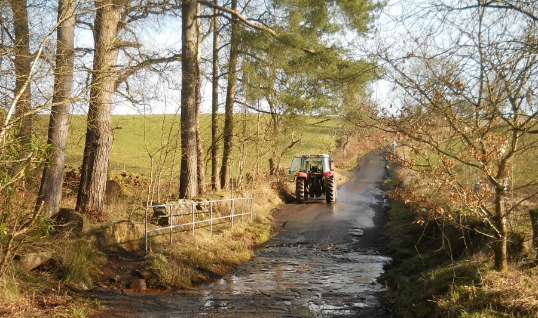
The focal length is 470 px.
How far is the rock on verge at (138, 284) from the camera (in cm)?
850.0
